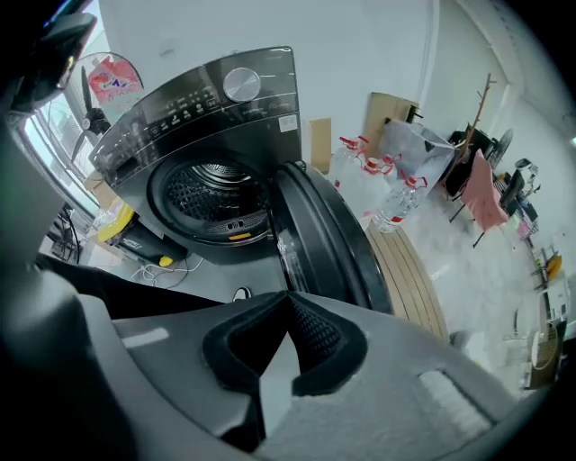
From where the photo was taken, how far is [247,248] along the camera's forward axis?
2.096 ft

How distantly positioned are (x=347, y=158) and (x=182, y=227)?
946mm

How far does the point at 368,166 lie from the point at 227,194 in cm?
69.0

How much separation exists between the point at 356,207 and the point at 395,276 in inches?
24.07

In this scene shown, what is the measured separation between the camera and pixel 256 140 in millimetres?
267

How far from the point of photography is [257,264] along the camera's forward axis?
2.611ft

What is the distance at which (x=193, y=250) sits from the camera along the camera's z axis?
1.950 ft

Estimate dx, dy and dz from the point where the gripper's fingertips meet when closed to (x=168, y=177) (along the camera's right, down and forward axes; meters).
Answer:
(-0.301, -0.178, 0.169)

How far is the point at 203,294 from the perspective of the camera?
0.706 meters

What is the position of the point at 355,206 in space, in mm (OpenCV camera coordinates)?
(401, -114, 747)

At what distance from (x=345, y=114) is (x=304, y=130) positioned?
0.429 m

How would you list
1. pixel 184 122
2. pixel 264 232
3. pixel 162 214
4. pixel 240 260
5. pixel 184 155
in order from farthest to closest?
pixel 240 260
pixel 264 232
pixel 162 214
pixel 184 155
pixel 184 122

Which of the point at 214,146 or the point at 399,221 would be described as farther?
the point at 399,221

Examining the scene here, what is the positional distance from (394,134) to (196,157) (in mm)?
1384

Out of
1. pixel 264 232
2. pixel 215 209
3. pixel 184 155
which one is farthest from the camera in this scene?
pixel 264 232

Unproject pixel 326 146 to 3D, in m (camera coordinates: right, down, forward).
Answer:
(0.322, -0.665, 1.020)

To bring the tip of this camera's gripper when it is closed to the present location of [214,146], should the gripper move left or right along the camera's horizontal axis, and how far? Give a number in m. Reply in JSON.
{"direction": "left", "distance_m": 0.152}

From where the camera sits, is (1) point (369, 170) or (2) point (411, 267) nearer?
(1) point (369, 170)

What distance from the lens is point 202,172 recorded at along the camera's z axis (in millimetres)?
419

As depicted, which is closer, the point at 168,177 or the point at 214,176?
the point at 168,177

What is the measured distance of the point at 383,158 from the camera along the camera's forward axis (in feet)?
2.759

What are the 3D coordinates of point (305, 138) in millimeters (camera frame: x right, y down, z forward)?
(118, -576, 800)

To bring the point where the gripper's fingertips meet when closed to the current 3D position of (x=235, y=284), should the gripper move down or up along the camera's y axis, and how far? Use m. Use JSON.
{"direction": "down", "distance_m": 0.289}

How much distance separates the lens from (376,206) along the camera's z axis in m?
0.721

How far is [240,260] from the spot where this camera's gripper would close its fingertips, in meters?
0.723

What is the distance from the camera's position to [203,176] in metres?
0.430

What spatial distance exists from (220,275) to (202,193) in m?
0.537
